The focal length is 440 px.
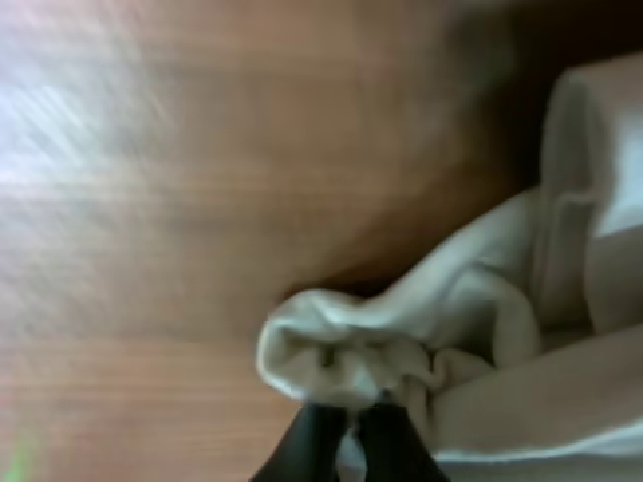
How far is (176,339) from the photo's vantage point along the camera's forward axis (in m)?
0.09

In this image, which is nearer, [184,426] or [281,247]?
[281,247]

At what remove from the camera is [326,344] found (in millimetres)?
90

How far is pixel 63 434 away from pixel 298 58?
12.0 cm

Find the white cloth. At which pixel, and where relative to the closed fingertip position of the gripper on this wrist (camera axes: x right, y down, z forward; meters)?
(355, 355), offset (0.001, -0.010, -0.005)

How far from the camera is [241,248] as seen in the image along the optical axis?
0.07 meters

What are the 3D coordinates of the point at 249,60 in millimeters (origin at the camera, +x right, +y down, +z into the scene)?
(-7, -19, 46)

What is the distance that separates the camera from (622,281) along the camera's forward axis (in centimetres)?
7.5

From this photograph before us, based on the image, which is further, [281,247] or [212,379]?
[212,379]

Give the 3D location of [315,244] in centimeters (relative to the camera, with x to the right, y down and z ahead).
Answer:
(-0.1, 0.1, 6.8)

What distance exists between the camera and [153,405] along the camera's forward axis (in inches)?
4.24

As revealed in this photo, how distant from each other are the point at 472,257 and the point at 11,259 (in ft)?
0.24

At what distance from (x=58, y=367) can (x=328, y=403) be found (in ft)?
0.18

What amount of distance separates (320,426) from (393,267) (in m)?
0.03

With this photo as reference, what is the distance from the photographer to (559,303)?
7.9 cm

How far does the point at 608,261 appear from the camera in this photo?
0.07 meters

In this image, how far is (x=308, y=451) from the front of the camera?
0.06 metres

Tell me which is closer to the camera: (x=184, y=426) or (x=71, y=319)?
(x=71, y=319)
